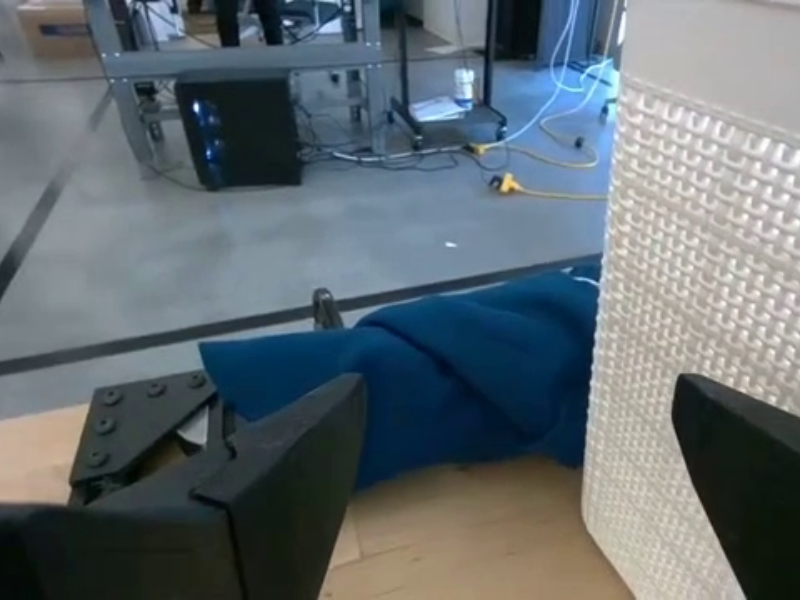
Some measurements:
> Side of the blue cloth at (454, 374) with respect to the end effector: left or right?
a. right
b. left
b
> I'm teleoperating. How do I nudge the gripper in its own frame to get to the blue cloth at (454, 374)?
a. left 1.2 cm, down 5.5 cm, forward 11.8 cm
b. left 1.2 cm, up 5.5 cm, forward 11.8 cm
a
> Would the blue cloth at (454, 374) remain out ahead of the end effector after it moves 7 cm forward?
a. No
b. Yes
b
